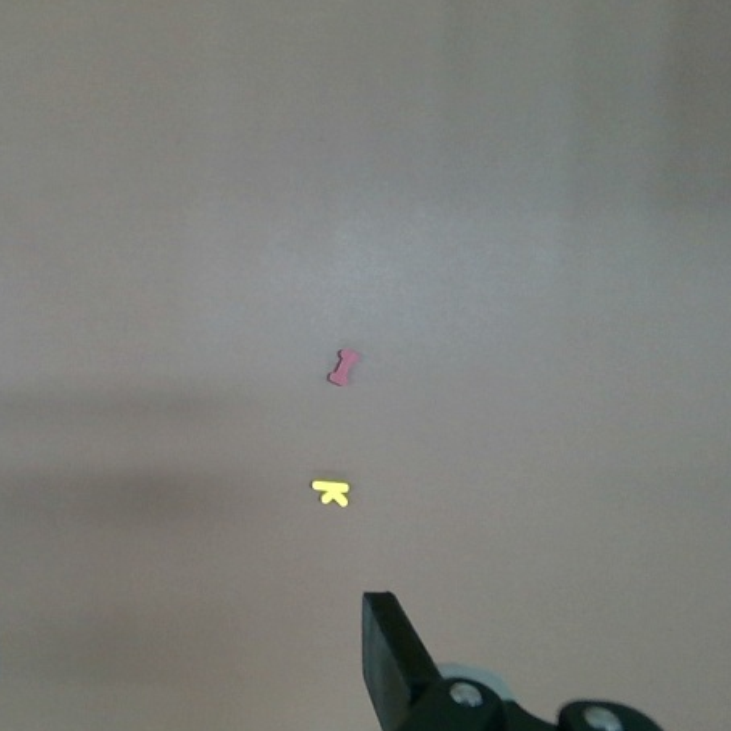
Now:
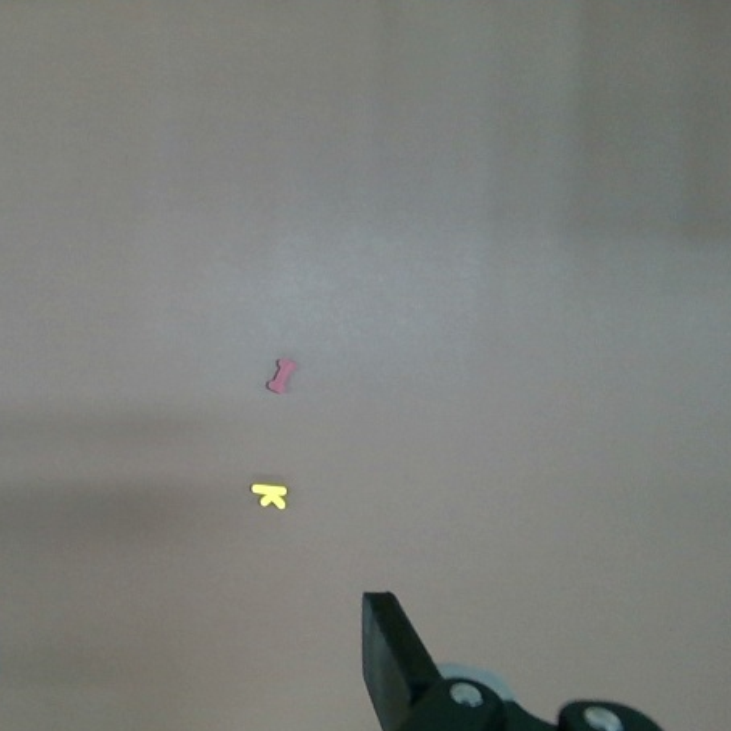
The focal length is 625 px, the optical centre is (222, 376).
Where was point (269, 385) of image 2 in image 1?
[330, 377]
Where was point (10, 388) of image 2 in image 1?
[62, 382]
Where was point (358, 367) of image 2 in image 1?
[424, 358]
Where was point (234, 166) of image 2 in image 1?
[292, 147]
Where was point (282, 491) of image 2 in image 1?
[344, 488]
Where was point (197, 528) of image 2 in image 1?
[255, 526]
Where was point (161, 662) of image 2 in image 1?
[219, 661]
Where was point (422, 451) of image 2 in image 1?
[493, 446]
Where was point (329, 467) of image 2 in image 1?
[393, 463]
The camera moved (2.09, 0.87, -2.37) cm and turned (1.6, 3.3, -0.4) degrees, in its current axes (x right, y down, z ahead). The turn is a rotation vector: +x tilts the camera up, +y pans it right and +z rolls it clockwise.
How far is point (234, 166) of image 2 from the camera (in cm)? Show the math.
Same point in image 1: (292, 147)
Lens distortion: small
With the camera's turn undone = (292, 147) rotated by (-1.6, -3.3, 0.4) degrees = (257, 168)
Parallax in x = 257 − 234 = 23 px
Pixels from centre = 257 − 222 = 35 px
Depth = (focal length × move right − pixels from centre × move ahead) ÷ parallax = (625 × 2.09 − 35 × (-2.37)) ÷ 23 = (1306.25 − (-82.95)) ÷ 23 = 1389.2 ÷ 23 = 60.4 cm
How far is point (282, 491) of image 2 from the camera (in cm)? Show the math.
Same point in image 1: (344, 488)
Lens distortion: small
With the camera's turn undone = (344, 488) rotated by (-1.6, -3.3, 0.4) degrees = (307, 506)
Parallax in x = 307 − 282 = 25 px
Pixels from centre = 307 − 222 = 85 px
Depth = (focal length × move right − pixels from centre × move ahead) ÷ parallax = (625 × 2.09 − 85 × (-2.37)) ÷ 25 = (1306.25 − (-201.45)) ÷ 25 = 1507.7 ÷ 25 = 60.3 cm
